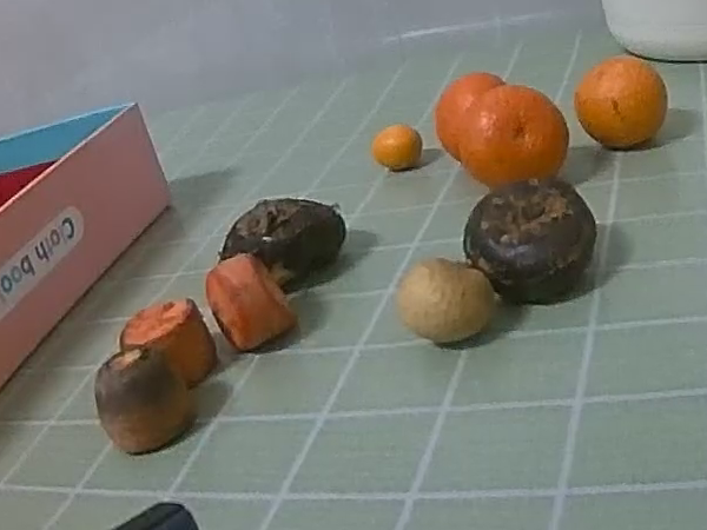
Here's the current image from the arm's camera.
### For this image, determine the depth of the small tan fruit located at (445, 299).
247 millimetres.

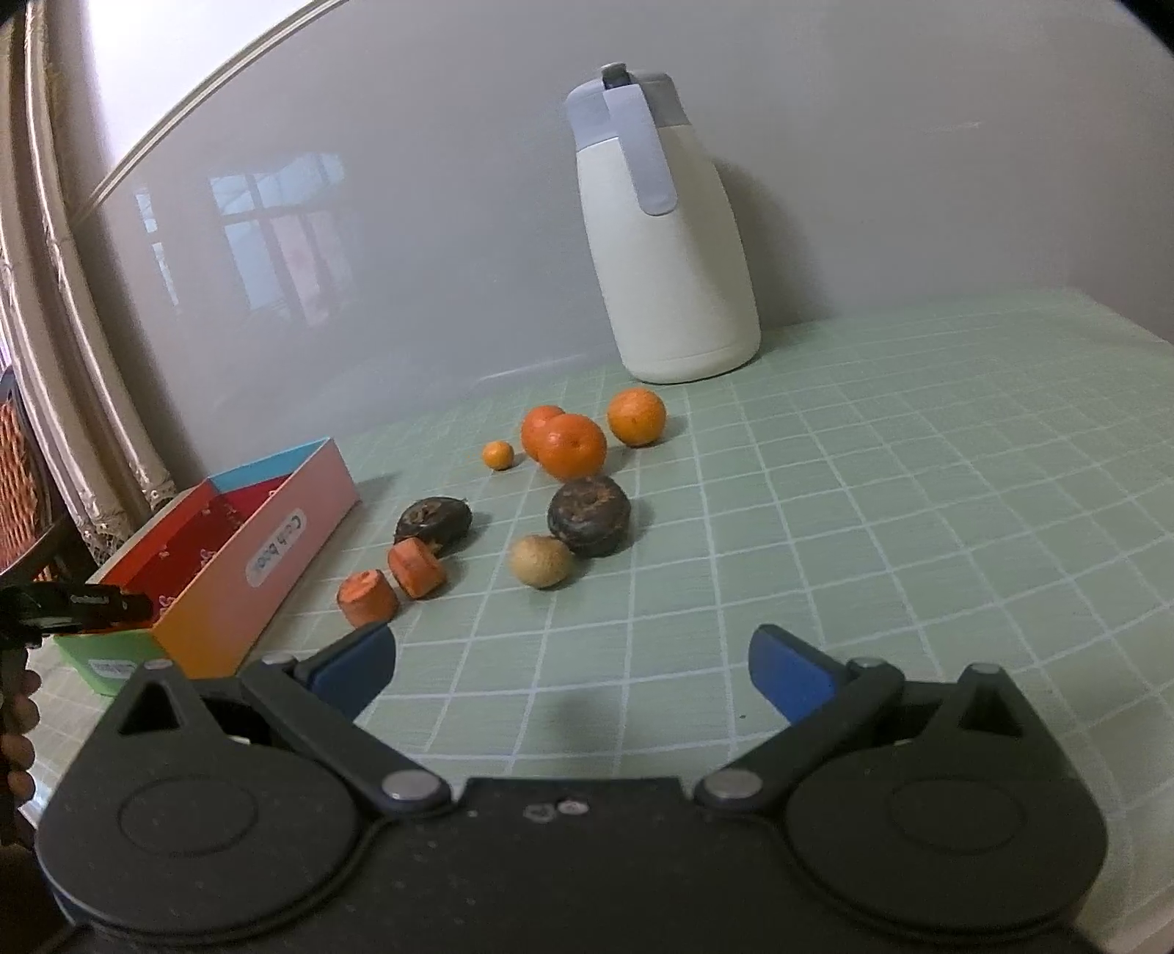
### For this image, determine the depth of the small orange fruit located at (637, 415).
339 millimetres.

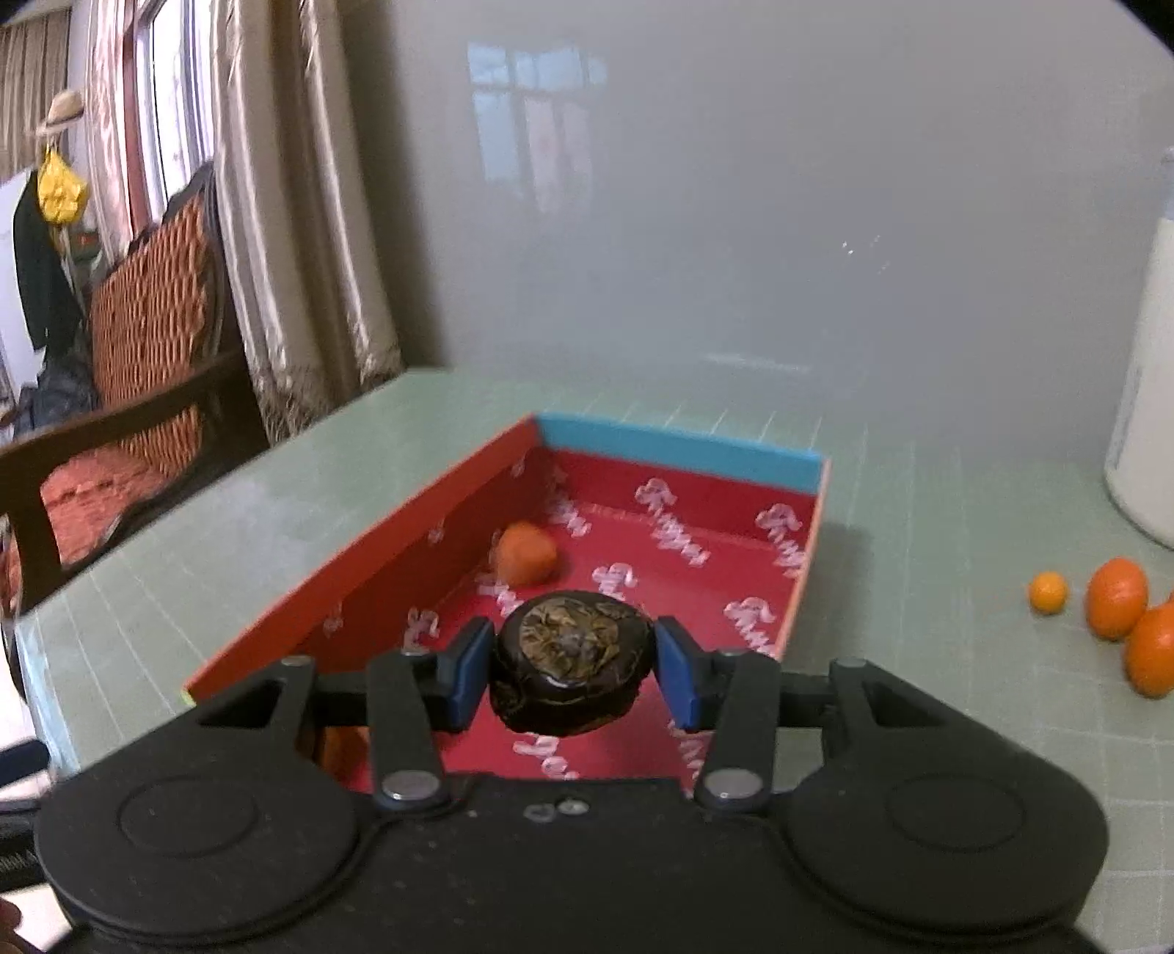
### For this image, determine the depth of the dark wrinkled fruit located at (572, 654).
117 millimetres.

